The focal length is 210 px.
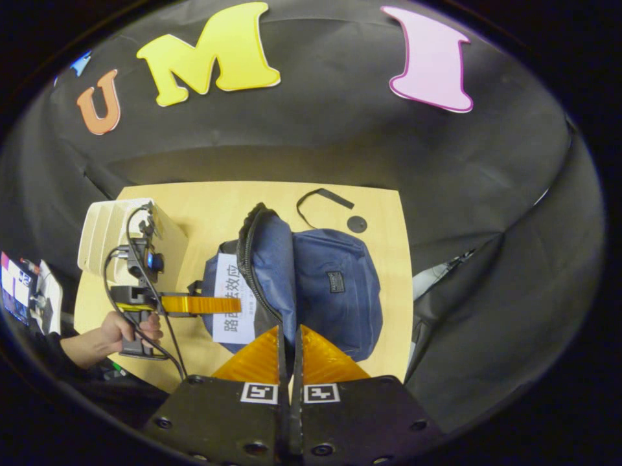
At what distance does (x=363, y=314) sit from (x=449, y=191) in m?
0.439

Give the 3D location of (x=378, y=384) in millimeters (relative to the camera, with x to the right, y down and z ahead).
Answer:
(31, 71, 62)

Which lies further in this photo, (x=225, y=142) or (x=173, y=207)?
(x=173, y=207)

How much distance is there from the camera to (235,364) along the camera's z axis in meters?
0.081

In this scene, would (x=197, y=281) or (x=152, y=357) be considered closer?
(x=152, y=357)

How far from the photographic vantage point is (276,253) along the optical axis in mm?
161

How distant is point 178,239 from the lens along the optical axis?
476mm

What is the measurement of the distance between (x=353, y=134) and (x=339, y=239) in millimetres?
267

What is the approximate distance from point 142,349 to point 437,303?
3.740 ft

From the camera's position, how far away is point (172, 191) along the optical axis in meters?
0.631

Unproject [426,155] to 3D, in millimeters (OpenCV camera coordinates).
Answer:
(279, -211, 410)

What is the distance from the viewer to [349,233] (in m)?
0.529

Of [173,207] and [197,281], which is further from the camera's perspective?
[173,207]

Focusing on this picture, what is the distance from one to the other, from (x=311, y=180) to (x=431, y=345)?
1.029 m

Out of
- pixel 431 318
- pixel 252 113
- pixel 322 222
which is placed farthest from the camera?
pixel 431 318

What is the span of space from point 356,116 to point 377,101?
6.0cm

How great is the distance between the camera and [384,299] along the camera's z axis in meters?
0.439

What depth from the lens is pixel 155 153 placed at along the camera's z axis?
0.490m

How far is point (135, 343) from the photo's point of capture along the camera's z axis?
0.182 m

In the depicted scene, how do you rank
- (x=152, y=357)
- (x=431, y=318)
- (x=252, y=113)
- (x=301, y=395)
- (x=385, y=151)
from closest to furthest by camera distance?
(x=301, y=395), (x=152, y=357), (x=252, y=113), (x=385, y=151), (x=431, y=318)

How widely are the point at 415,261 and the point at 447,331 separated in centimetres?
41.8

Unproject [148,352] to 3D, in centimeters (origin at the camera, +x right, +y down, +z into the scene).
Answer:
(-23.9, 20.4, 18.7)

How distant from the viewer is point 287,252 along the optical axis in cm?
16.8
